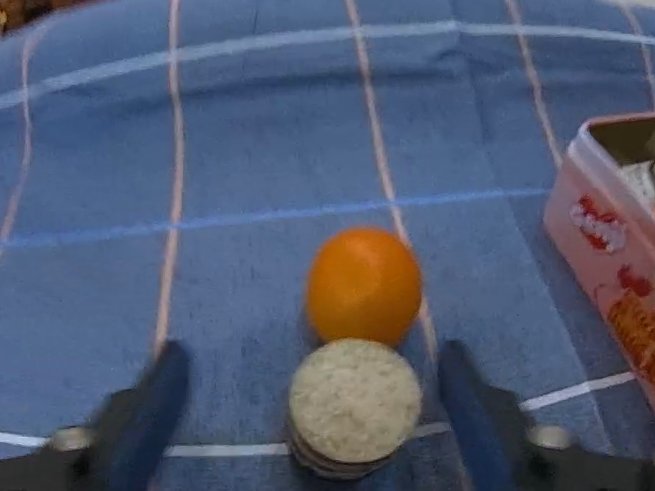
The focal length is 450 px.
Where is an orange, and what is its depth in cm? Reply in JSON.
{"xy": [363, 285], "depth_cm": 12.7}
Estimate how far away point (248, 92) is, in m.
0.203
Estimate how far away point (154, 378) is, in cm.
9.6
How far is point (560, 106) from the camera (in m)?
0.204
